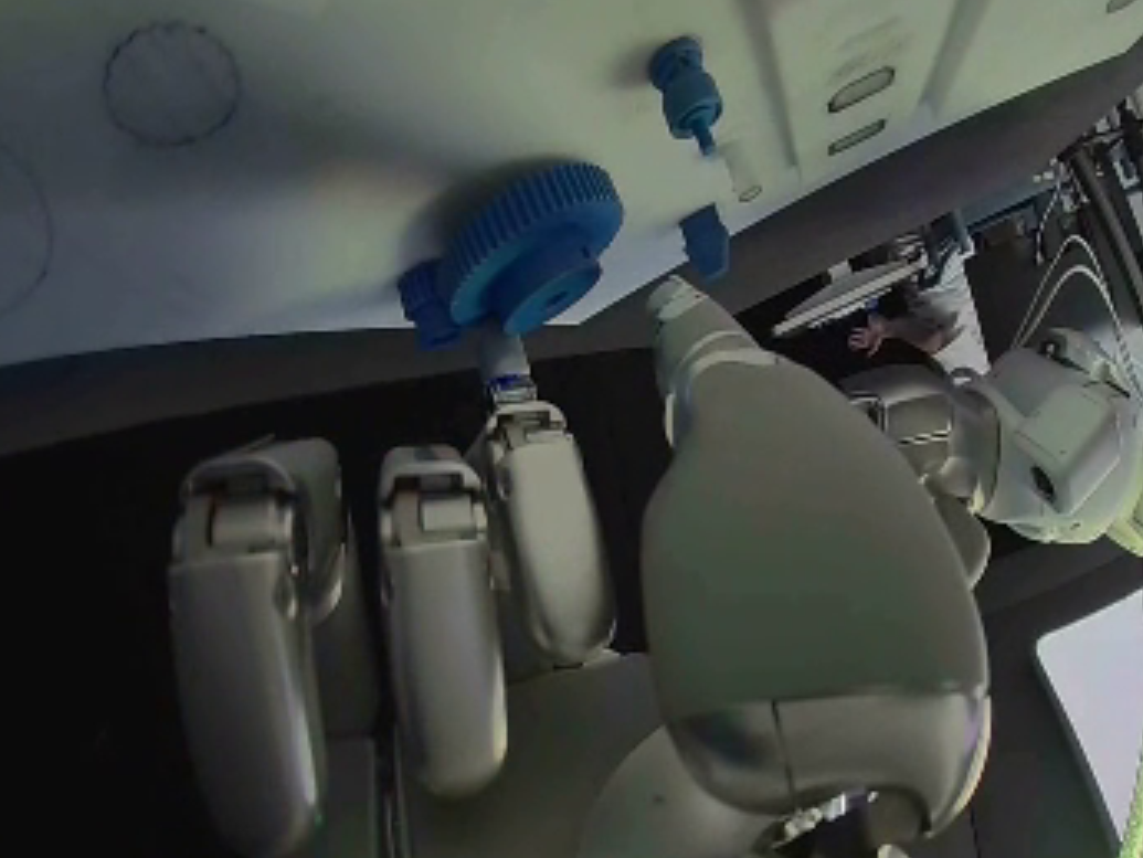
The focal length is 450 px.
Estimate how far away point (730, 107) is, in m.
0.123
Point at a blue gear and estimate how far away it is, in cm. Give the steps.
Position in the image: (535, 246)
Edges: (453, 321), (610, 183)
Span in pixels = √((610 − 453)² + (321 − 183)²) = 209 px
Actual span ≈ 5.8 cm
Distance from the camera = focal length × actual span / span in pixels = 450 × 5.8 / 209 = 12.5 cm
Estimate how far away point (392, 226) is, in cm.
11.0
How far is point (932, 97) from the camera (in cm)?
13.9
